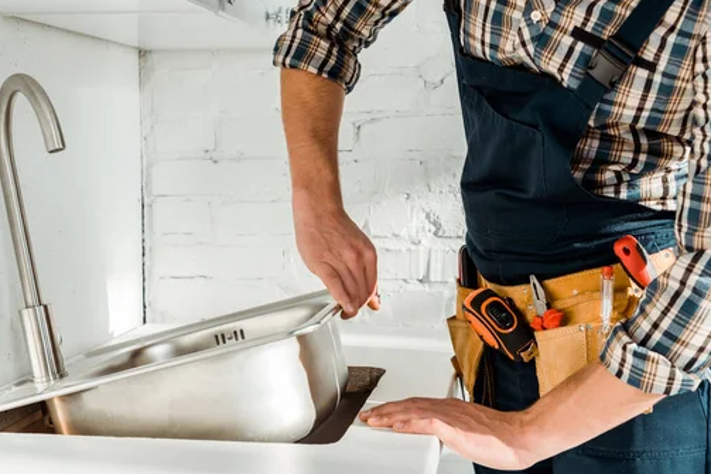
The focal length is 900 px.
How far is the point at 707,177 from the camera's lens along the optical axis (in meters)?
0.88

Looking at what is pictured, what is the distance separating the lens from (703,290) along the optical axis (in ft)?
2.91

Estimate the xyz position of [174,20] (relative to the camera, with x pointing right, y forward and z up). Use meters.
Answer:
(-0.29, 1.43, 0.34)

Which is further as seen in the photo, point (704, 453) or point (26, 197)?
point (26, 197)

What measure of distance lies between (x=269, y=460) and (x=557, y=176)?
0.47 metres

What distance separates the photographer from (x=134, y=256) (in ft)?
6.12

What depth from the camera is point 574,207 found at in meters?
1.09

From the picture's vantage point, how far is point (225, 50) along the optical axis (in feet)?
5.96

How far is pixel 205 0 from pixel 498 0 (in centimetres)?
40

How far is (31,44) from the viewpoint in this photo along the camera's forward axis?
1438mm

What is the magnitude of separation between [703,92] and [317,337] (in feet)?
1.90

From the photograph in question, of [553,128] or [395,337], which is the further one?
[395,337]

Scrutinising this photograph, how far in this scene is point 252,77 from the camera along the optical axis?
181 cm

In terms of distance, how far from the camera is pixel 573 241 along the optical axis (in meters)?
1.11

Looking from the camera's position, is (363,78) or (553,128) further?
(363,78)

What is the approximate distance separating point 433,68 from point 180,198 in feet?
1.91

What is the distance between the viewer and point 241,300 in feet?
6.17

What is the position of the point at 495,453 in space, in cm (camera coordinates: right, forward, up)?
(16, 100, -24)

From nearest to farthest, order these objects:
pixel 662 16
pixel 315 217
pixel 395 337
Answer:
pixel 662 16
pixel 315 217
pixel 395 337

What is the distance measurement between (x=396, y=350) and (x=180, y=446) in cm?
59

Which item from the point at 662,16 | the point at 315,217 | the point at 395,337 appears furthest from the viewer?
the point at 395,337

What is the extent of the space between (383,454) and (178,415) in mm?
276

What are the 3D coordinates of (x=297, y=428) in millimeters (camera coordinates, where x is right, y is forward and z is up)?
(-75, 1152, -246)
